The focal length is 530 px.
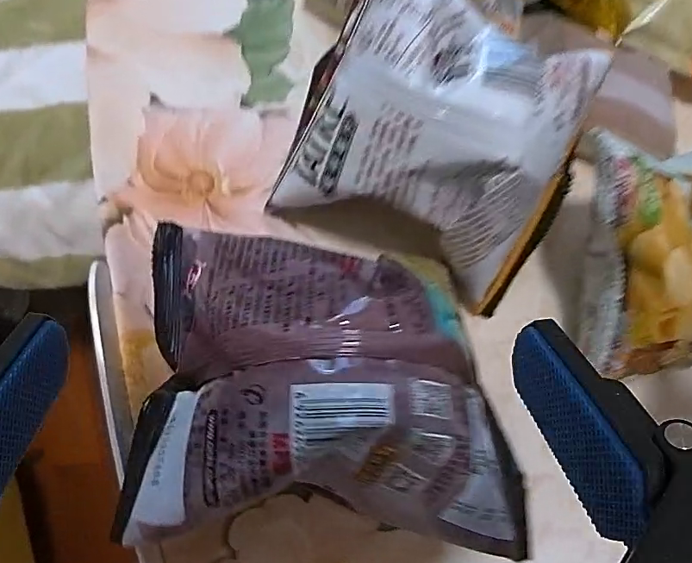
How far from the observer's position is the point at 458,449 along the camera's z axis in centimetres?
13.5

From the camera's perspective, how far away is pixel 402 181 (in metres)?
0.165

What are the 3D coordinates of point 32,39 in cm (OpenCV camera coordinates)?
(-29.6, -21.8, 40.0)

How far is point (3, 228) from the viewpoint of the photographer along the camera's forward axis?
1.335 feet

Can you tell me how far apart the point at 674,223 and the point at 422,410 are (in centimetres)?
13.0

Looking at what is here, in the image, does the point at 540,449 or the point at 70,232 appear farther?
the point at 70,232

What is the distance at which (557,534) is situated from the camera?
20.6 centimetres

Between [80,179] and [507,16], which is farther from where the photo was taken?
[80,179]

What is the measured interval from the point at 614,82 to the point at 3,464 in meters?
0.273

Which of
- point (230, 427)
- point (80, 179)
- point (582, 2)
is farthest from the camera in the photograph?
point (80, 179)

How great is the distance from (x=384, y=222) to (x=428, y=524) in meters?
0.125

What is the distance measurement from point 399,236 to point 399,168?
0.061 metres

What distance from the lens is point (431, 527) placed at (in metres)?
0.139

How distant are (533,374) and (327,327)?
55mm

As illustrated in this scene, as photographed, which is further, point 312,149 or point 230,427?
point 312,149

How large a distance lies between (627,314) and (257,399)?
0.145 metres

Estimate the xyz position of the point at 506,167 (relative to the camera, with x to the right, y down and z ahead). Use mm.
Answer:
(50, -34, 157)

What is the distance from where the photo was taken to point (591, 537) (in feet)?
0.683

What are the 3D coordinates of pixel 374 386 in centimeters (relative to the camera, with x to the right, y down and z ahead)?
(0.7, 2.6, 13.1)

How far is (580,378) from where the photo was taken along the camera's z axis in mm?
92

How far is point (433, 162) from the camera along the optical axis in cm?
15.9

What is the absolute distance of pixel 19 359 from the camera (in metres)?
0.085

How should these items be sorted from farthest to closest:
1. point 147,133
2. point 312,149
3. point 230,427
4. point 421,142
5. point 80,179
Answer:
1. point 80,179
2. point 147,133
3. point 312,149
4. point 421,142
5. point 230,427
